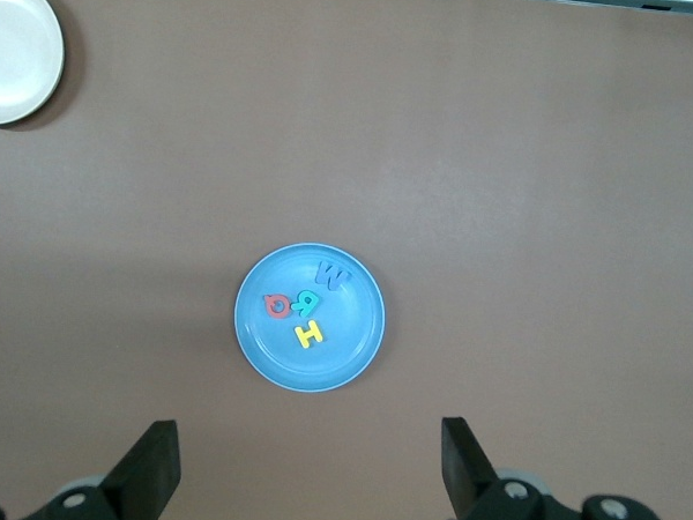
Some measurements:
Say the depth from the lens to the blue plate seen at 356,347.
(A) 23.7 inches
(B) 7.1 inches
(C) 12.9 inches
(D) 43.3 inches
A
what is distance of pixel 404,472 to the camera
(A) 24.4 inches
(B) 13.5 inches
A
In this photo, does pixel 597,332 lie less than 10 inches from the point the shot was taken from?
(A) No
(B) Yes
A
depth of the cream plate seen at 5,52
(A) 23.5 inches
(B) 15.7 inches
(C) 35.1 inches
A
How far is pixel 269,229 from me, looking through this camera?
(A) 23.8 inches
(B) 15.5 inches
A
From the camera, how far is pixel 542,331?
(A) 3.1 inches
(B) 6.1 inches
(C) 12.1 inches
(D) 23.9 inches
D
